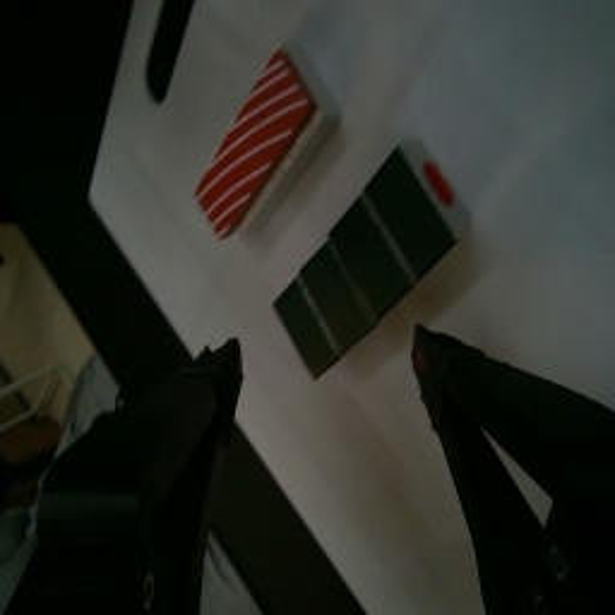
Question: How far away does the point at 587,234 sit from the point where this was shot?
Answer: 16.0 centimetres.

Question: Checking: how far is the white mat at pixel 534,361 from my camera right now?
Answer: 18.2 centimetres.

